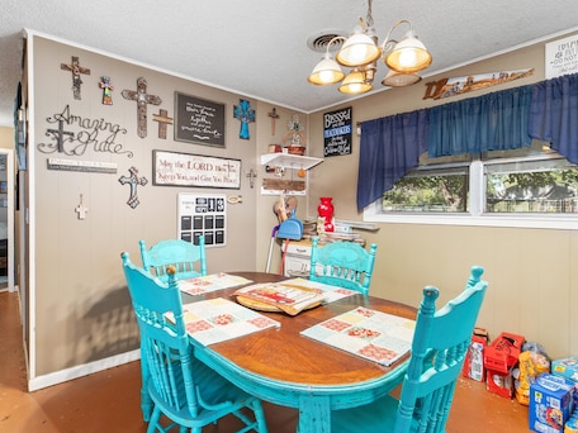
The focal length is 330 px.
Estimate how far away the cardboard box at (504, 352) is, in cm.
220.3
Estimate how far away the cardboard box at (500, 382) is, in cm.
218.8
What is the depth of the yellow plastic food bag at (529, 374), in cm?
207.8
